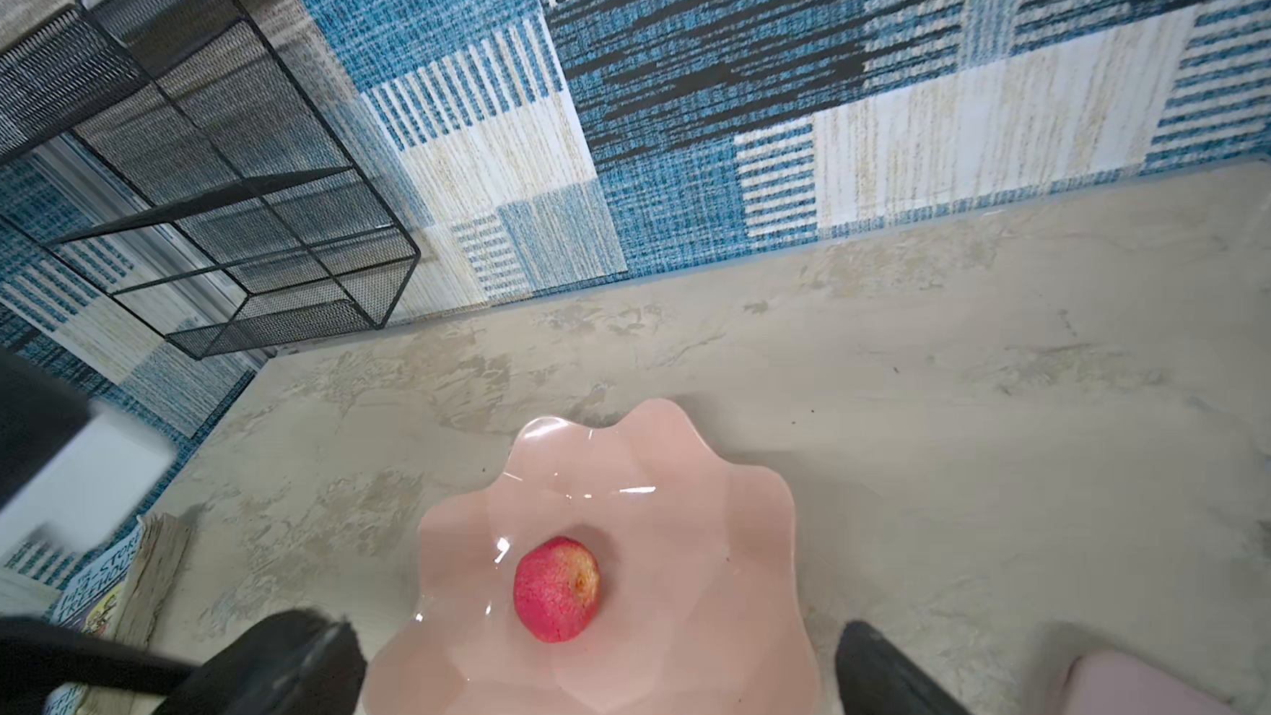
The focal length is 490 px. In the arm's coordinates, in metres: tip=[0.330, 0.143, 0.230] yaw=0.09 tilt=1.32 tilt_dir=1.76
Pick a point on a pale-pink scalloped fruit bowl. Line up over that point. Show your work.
Pale-pink scalloped fruit bowl: pixel (701, 686)
Where the gripper would land: below the image
Offset right in the image ≈ -0.012 m
Offset up in the image ≈ 0.054 m
Image right, in the arm's axes = (cos(yaw), sin(yaw)) = (cos(0.09), sin(0.09)) = (0.996, 0.090)
Image up, in the arm's axes = (-sin(yaw), cos(yaw)) = (-0.090, 0.996)
Move = offset right · image right + offset up · image up = -0.012 · (0.996, 0.090) + 0.054 · (-0.090, 0.996) = (-0.017, 0.053) m
Target = tip + move = (0.330, 0.143) + (-0.017, 0.053) = (0.313, 0.196) m
Distance to move = √((-0.017)² + 0.053²) = 0.056 m
Lined up before moving (within 0.02 m)? 0.056 ≥ 0.02, so no
